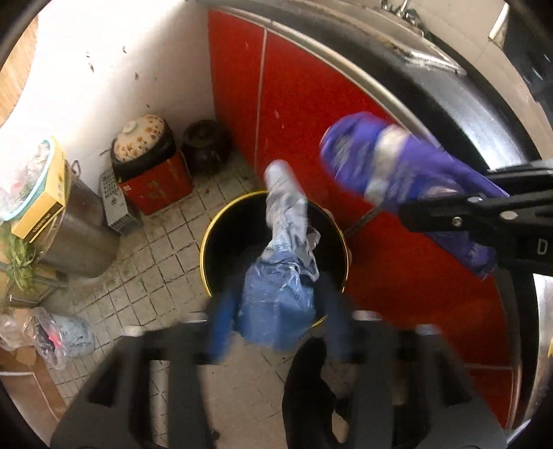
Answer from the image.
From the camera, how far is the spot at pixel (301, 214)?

13.0 cm

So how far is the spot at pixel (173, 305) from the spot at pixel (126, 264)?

28.4 cm

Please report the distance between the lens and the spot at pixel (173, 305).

70.9 cm

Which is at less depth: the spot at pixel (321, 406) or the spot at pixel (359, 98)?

the spot at pixel (359, 98)

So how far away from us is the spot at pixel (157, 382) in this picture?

59.3 cm

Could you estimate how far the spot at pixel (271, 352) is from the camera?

68.8 cm

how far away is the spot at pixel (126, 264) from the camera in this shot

73.6 cm

